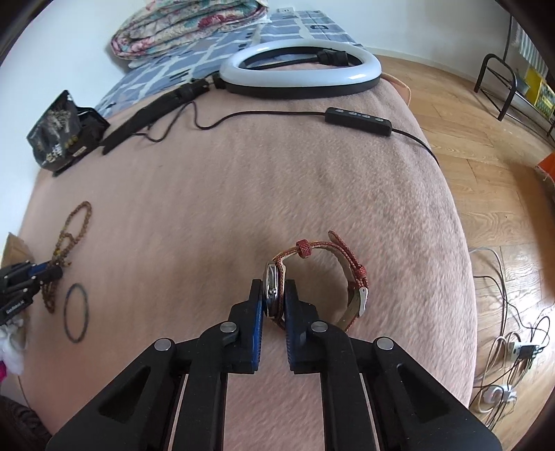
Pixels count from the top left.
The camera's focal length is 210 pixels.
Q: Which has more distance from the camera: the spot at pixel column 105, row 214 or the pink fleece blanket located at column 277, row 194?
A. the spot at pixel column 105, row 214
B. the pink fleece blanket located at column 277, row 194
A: A
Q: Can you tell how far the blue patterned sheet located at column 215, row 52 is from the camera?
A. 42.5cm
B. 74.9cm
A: A
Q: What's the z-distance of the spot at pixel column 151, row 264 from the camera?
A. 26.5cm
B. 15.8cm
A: B
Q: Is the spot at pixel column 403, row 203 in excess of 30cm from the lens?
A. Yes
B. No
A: B
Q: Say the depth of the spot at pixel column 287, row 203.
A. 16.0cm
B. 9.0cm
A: A
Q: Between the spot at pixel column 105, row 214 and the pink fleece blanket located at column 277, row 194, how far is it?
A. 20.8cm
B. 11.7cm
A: A
